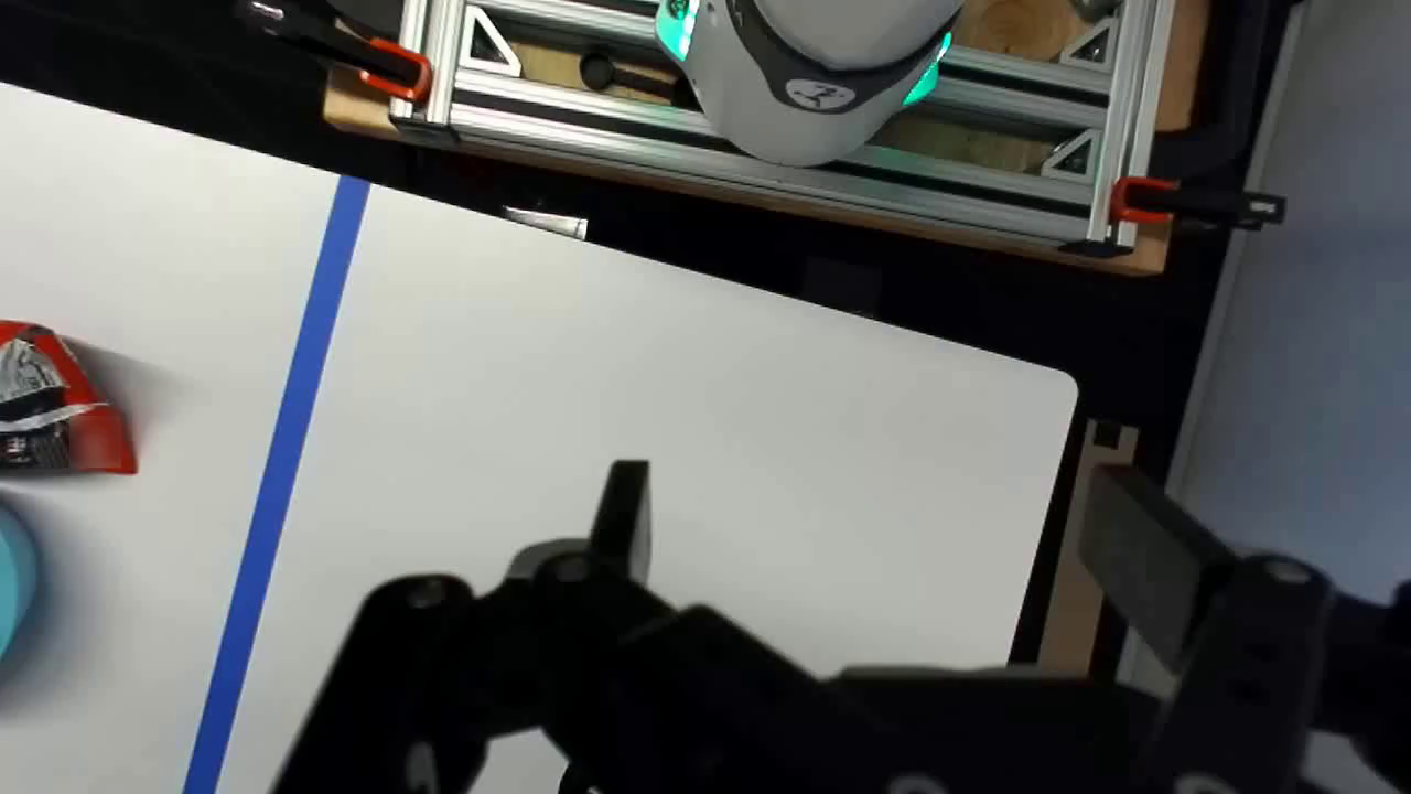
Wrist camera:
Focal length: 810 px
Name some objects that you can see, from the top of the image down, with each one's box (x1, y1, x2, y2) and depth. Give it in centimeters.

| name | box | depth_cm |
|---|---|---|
| red snack bag | [0, 320, 137, 474] | 57.6 |
| light blue bowl | [0, 506, 36, 657] | 59.3 |

